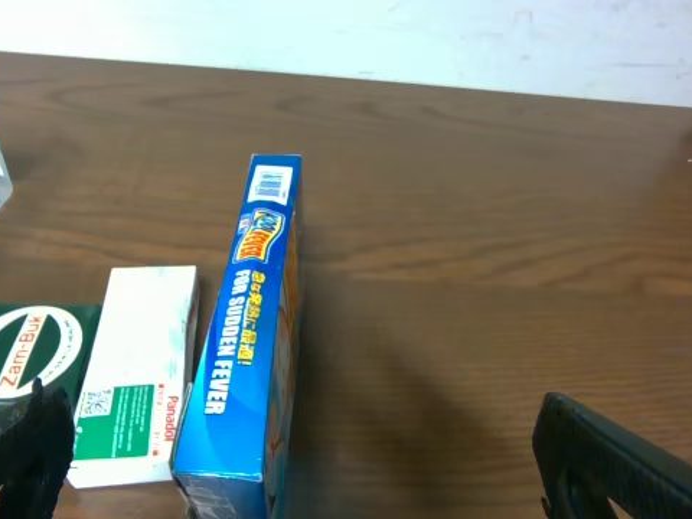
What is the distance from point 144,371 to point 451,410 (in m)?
0.167

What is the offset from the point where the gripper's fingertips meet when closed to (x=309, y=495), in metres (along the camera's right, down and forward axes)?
(-0.009, 0.078, 0.127)

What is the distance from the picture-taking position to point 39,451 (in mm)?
78

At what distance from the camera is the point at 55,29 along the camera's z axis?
20.46 inches

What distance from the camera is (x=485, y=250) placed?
1.236 feet

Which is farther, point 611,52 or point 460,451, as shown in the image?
point 611,52

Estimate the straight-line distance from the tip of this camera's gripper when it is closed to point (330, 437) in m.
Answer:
0.161

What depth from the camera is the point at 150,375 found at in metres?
0.222

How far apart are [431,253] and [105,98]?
38.0 centimetres

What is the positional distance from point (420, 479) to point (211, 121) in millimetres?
383

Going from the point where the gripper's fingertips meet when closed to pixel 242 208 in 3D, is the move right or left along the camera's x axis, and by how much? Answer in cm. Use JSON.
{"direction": "left", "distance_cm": 3.7}

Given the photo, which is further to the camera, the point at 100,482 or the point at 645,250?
the point at 645,250

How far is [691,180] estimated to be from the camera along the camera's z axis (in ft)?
1.662

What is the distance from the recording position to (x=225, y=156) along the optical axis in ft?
1.395

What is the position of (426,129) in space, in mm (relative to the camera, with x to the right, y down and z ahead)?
(85, -141, 515)

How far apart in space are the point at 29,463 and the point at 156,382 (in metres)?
0.151

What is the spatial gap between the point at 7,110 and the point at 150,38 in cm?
18.7

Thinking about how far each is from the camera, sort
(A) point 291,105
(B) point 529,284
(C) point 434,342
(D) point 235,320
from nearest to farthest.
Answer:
1. (D) point 235,320
2. (C) point 434,342
3. (B) point 529,284
4. (A) point 291,105

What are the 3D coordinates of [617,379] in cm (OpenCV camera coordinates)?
(16.5, 7.4, 30.1)

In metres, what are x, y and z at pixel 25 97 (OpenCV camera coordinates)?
(-0.337, -0.171, 0.458)

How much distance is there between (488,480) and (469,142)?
0.360 meters

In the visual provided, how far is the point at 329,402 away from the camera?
258mm

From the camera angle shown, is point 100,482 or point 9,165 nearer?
point 100,482

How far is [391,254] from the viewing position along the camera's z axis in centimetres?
35.7

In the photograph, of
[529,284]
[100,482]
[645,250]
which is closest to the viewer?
[100,482]

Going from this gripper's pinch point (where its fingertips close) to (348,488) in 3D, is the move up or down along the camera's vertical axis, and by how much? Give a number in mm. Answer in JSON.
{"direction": "down", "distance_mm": 76}

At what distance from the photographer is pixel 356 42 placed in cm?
56.1
